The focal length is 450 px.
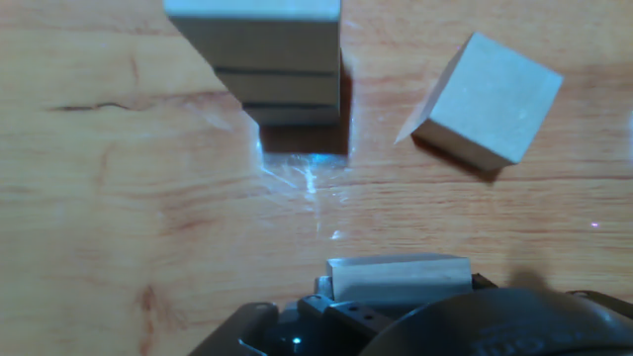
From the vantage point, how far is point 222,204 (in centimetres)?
32.5

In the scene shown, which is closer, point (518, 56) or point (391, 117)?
point (518, 56)

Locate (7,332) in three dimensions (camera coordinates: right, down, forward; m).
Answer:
(-0.230, 0.112, 0.325)

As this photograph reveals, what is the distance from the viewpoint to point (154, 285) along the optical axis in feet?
1.064

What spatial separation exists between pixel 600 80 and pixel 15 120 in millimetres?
426

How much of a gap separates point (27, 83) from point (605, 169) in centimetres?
42.4

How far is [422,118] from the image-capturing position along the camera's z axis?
0.295 meters

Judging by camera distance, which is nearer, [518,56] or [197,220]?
[518,56]

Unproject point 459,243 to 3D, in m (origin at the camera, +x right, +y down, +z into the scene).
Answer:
(0.098, 0.046, 0.321)

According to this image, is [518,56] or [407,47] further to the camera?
[407,47]

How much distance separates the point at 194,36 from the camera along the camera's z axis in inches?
6.45

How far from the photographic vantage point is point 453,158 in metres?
0.322

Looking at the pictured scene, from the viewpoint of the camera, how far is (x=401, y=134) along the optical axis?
32.4 cm

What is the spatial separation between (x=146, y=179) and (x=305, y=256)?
128 millimetres

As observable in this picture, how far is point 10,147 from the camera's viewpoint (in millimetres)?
328

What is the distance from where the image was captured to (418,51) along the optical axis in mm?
325

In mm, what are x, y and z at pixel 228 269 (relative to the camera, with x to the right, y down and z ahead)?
(-68, 65, 323)

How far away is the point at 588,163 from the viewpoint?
32.1 centimetres

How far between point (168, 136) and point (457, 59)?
20.6 centimetres

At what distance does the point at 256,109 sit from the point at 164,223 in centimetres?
11.9

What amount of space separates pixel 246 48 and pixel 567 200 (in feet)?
0.850
